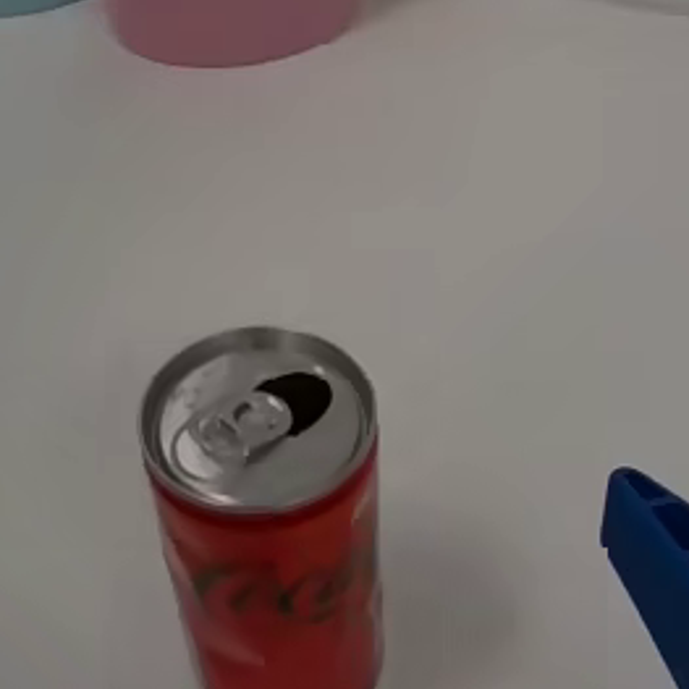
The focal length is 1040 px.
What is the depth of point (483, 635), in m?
0.28
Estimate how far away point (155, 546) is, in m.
0.32
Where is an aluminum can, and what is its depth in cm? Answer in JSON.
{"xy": [263, 533], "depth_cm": 21.0}
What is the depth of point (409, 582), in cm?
30.1
